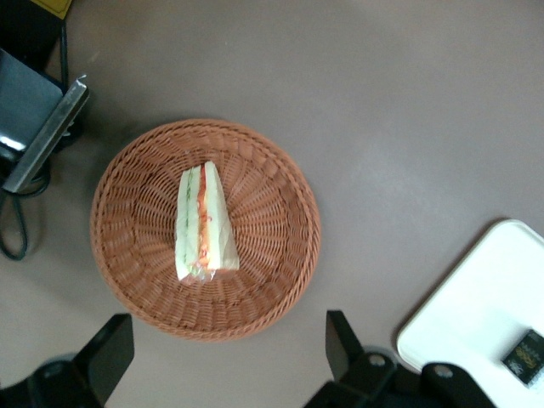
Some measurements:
viewer distance to the spot at (351, 318) (centimeters): 50.3
Euclidean the basket located at (280, 280)–the spot at (352, 349) (centimeters): 35.0
distance camera to the sandwich located at (204, 223) (centimeters): 37.0
the spot at (419, 331) distance to camera (centimeters): 50.6
